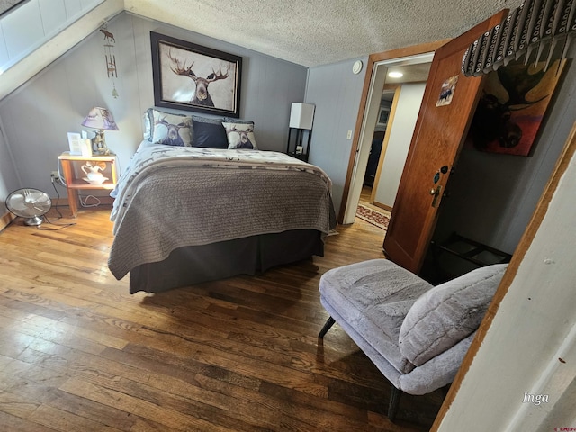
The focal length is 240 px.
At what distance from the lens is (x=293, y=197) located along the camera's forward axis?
1.96 meters

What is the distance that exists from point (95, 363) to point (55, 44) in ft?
8.85

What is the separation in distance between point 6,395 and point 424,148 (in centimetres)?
292

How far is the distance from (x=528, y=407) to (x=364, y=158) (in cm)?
301

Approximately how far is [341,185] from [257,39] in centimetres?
204

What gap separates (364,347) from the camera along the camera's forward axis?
44.6 inches

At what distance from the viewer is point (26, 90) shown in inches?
93.0

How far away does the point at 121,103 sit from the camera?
2779 mm

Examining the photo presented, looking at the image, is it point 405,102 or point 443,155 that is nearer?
point 443,155

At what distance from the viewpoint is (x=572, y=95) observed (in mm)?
1391

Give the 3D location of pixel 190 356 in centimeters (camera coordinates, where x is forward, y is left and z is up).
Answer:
(125, 51, -74)

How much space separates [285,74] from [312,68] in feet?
1.45

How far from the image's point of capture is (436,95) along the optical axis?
201cm

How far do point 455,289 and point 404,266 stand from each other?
1.44 m

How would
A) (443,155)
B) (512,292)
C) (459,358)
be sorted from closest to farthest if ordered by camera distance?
(512,292), (459,358), (443,155)

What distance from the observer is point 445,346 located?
0.84 m

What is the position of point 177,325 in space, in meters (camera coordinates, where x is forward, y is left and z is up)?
(1.43, 0.66, -0.65)

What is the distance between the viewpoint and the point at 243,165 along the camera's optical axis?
5.96 feet

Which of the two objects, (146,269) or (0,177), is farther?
(0,177)

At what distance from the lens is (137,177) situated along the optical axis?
1.48m

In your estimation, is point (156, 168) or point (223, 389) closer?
point (223, 389)

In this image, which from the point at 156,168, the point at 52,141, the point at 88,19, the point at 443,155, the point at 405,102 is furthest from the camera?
the point at 405,102

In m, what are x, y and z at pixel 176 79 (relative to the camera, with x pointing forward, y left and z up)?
(2.94, 1.36, 1.67)
